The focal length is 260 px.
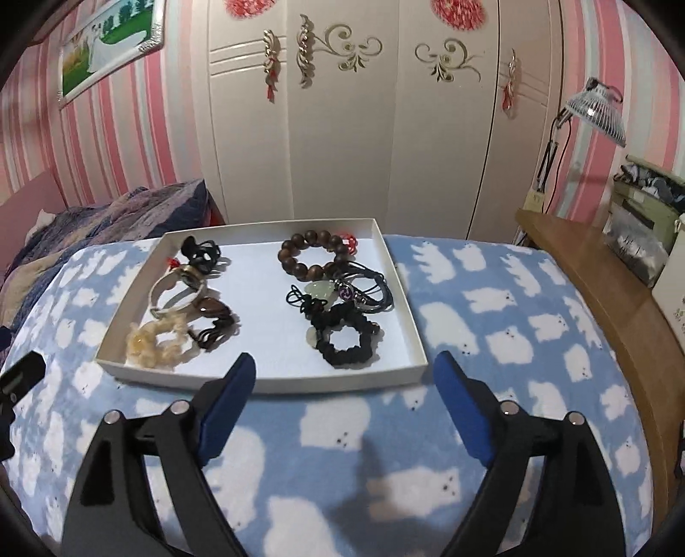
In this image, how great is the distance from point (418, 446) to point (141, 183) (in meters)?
2.252

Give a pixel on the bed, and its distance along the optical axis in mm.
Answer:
[471, 309], 286 mm

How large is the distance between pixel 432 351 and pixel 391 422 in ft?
0.282

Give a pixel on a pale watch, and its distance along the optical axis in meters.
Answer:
(178, 296), 0.292 meters

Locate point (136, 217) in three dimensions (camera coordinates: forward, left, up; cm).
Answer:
(94.5, 98.3, 31.1)

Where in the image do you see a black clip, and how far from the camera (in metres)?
(201,253), 0.311 metres

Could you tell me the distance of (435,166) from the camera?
37.26 inches

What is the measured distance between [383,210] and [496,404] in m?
1.087

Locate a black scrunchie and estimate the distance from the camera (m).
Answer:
[347, 343], 0.256 m

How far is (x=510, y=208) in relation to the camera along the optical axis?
1.033m

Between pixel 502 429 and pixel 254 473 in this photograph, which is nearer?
pixel 502 429

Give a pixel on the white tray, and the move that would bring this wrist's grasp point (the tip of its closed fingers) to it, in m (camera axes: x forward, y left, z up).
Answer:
(261,300), offset (0.165, 0.095, 0.017)

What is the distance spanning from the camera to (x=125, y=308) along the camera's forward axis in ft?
0.779

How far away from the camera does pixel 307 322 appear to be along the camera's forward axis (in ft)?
0.896

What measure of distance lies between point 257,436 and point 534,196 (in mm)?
1109

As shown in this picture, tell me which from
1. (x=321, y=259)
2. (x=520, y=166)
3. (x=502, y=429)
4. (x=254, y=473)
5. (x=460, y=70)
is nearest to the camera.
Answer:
(x=502, y=429)

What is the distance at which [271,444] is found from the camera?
7.00 inches

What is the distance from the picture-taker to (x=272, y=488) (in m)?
0.150

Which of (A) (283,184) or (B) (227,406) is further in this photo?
(A) (283,184)

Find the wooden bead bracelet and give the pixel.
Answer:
[308, 255]

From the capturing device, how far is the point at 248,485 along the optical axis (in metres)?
0.149

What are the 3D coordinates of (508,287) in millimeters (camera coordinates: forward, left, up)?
(314, -227, -6)

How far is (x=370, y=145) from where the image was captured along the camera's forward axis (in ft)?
2.981
